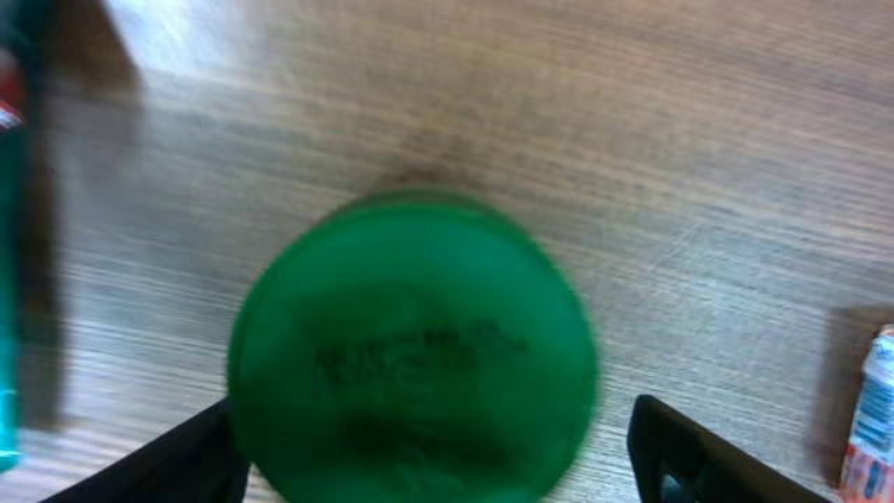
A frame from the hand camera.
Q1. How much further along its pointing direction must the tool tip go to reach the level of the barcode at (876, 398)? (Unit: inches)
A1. About 2.3 in.

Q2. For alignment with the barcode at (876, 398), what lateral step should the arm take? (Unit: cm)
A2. Right: 16.2 cm.

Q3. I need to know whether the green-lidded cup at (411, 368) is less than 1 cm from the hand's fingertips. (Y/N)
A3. N.

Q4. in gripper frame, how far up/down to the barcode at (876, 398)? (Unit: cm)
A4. Down: 4.9 cm.

